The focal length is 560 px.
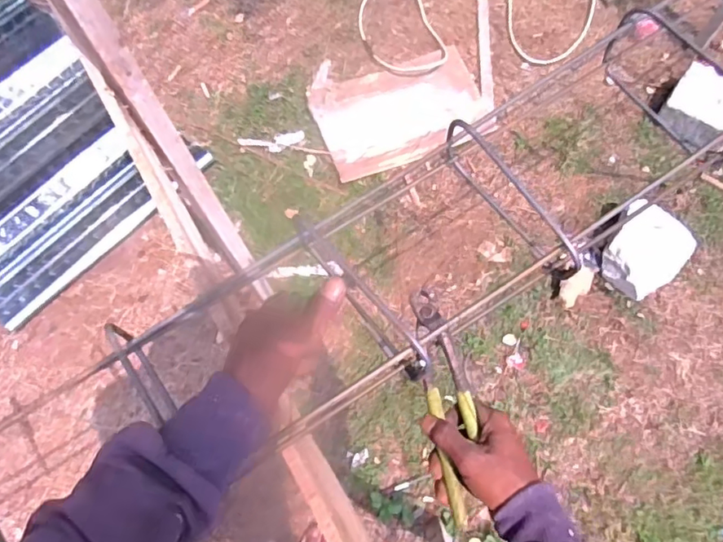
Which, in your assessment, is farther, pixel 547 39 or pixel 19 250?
pixel 547 39

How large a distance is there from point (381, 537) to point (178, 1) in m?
1.660

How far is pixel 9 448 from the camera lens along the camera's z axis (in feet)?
4.426

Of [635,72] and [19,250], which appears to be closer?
[19,250]

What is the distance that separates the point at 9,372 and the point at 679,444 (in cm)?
164.1

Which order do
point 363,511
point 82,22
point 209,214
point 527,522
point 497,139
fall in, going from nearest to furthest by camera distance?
1. point 527,522
2. point 82,22
3. point 209,214
4. point 363,511
5. point 497,139

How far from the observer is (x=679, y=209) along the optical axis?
151.7cm

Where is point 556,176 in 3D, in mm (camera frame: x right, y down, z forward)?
(556, -269, 1567)

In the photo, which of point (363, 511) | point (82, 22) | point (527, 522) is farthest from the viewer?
point (363, 511)

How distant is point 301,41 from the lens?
171.3 centimetres

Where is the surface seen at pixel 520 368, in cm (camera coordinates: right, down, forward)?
(39.6, 24.3, 136.9)

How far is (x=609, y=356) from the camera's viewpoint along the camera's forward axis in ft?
4.548

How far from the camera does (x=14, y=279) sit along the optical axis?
4.832 ft

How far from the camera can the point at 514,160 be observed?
5.239ft

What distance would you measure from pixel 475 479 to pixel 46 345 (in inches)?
50.41

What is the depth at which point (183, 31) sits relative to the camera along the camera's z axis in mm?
1747

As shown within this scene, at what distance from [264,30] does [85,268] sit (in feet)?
2.925

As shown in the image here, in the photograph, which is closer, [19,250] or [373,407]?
[373,407]

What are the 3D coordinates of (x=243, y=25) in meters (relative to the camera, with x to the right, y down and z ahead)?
(-0.367, -0.766, 1.746)

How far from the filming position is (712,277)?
1.456 m

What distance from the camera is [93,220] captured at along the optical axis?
59.49 inches

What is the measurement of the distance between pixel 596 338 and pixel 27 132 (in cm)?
170.4

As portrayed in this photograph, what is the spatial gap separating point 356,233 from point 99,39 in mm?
956
